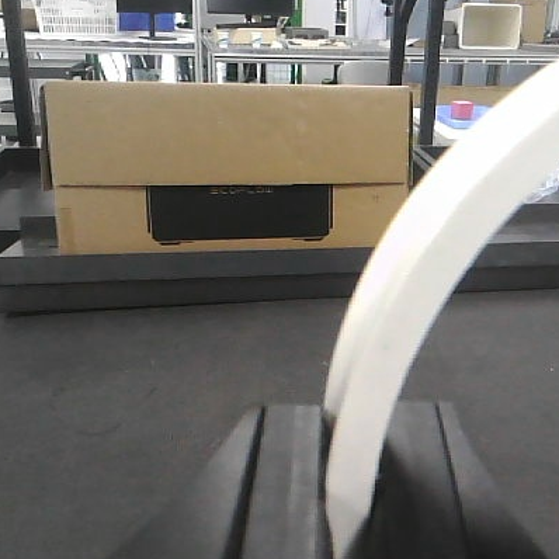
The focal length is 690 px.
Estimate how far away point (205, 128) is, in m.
0.853
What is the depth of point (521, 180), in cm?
8.6
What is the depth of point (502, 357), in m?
0.812
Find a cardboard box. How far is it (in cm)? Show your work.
Location: (160, 166)
Edge pixels: (48, 167), (409, 167)
Size in the image = 409 - 48 = 361 px
Real size ≈ 44.7 cm
Depth = focal length · real size / size in the image = 690 · 44.7 / 361 = 85.4 cm
